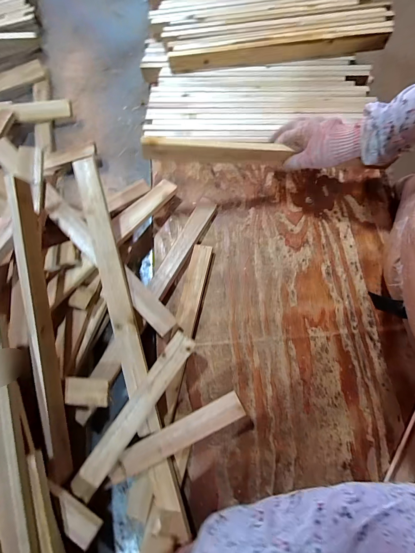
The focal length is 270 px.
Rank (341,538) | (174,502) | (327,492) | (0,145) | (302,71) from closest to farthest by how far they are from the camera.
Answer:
(341,538) < (327,492) < (174,502) < (0,145) < (302,71)

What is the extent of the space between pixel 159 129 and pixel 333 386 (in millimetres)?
635

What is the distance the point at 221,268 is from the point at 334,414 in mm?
334

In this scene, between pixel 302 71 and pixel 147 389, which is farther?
pixel 302 71

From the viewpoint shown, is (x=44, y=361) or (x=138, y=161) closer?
(x=44, y=361)

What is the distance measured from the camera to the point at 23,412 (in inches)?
15.68

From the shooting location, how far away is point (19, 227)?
434 mm

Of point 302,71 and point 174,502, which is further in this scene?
point 302,71

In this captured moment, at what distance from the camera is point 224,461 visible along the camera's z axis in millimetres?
457

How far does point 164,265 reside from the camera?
1.794 feet

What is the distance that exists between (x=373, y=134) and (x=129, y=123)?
0.56m

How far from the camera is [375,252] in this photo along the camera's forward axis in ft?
1.80

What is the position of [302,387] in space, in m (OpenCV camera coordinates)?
(0.171, 0.198, 0.488)

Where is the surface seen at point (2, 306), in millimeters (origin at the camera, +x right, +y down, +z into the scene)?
(-364, 54, 484)

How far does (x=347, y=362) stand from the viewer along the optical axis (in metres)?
0.50

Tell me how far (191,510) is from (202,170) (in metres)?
0.64

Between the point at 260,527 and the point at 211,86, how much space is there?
797mm

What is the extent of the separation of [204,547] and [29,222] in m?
0.53

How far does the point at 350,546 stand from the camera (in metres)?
0.24

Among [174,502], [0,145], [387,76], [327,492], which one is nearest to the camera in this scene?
[327,492]

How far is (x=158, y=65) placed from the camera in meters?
0.67

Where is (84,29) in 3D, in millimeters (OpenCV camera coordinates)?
(-366, -737, 811)

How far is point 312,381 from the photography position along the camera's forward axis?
0.50 m
